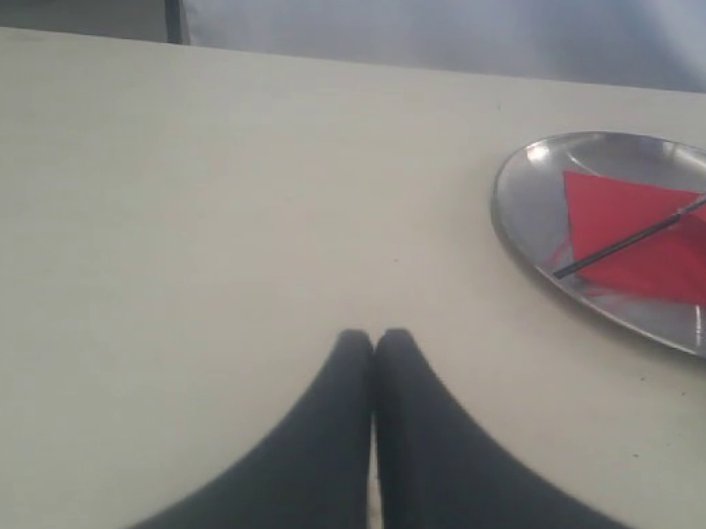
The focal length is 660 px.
Prompt: depth from camera for the surface at [538, 87]
I need it in millimeters.
Response: 668 millimetres

Prompt: Of the surface at [486, 391] and the surface at [268, 269], is the latter farther from the camera?
Response: Yes

Prompt: I need to know which of the surface at [507, 187] and the surface at [379, 39] is farther from the camera.
Response: The surface at [379, 39]

Prompt: Find the real distance, not the image one, between the surface at [268, 269] and the surface at [486, 391]. I need it in millimeters.
Response: 145 millimetres

Prompt: What distance separates the surface at [413, 386] from the camera in millimeters?
Response: 94 millimetres

Prompt: From where this photo was taken, how far away is the surface at [114, 137] in millimeters?
Response: 501 millimetres

Prompt: how far is it the surface at [379, 39] to the surface at [114, 137]
I need it in millimeters.
Response: 550 millimetres

Prompt: Please compute the straight-line distance between the surface at [413, 386] and the surface at [538, 87]. I need it in millimeters.
Response: 634 millimetres

